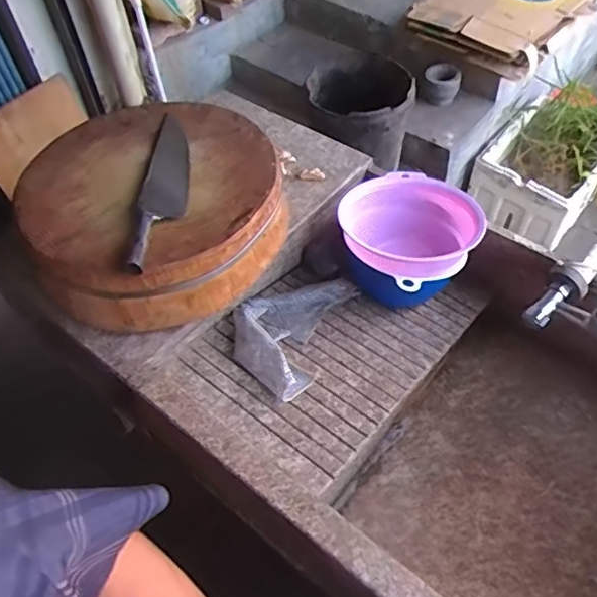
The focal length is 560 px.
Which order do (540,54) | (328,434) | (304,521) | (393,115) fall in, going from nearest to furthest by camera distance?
(304,521)
(328,434)
(393,115)
(540,54)

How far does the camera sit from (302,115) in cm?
160.0

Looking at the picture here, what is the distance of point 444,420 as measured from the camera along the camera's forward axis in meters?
0.946

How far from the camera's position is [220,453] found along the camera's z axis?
704 mm

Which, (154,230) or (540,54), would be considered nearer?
(154,230)

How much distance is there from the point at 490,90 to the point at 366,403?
137.2 centimetres

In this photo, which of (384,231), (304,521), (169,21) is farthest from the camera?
(169,21)

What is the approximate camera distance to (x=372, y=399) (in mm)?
815

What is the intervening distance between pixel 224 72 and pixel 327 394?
1.770 metres

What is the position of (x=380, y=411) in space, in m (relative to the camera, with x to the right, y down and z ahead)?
(0.116, 0.160, 0.798)

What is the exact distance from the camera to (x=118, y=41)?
177.1cm

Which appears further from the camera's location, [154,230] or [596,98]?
[596,98]

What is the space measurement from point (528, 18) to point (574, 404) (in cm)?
135.4

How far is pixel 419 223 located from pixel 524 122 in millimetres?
1219

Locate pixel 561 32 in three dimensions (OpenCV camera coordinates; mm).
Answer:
(800, -809, 1713)

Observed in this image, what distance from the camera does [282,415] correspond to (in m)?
0.776

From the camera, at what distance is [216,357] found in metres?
0.838

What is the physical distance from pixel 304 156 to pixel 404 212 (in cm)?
21.7

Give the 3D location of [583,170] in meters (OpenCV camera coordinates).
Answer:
(0.883, -0.396, 1.749)

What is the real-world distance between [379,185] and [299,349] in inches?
12.99

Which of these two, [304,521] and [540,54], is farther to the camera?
[540,54]

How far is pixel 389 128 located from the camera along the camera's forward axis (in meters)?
1.538

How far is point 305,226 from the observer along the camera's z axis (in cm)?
96.9
